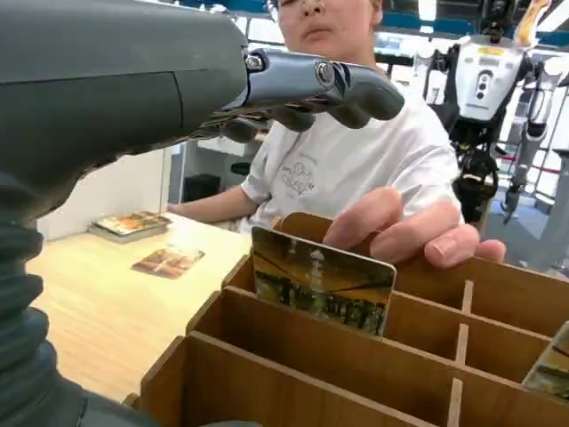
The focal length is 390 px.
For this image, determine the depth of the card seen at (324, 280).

5.2 inches

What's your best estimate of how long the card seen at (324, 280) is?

2.0 inches

